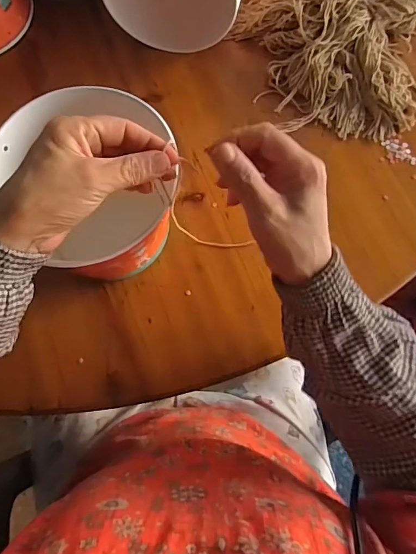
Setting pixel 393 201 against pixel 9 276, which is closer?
pixel 9 276

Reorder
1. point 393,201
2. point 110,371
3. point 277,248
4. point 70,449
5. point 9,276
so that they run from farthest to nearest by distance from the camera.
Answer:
point 70,449, point 393,201, point 110,371, point 277,248, point 9,276

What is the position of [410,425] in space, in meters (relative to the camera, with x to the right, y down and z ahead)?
(0.148, 0.106, 0.330)

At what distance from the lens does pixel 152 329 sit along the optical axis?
16.42 inches

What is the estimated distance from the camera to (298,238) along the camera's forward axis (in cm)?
26.9

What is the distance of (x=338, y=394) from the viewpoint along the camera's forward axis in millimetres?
333

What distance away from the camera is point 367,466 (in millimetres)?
360

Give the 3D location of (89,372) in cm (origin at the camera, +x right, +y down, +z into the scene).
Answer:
(-12.0, 9.2, 41.0)

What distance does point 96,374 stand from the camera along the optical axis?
410mm

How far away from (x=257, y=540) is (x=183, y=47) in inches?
18.96

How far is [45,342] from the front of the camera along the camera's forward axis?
41.5cm

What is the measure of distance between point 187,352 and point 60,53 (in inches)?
16.47

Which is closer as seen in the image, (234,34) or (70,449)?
(234,34)

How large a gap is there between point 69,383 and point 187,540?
180 mm

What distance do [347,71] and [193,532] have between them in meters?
0.49

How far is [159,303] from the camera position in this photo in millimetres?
426

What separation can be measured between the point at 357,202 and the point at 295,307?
0.22m

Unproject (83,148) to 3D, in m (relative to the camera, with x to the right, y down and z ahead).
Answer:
(-0.080, -0.083, 0.244)

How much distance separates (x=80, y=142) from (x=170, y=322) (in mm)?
226

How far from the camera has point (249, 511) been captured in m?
0.31

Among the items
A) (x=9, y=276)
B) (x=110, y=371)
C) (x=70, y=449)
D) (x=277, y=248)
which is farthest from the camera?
(x=70, y=449)

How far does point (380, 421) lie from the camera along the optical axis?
33.6cm

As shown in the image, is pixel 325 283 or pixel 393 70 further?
pixel 393 70
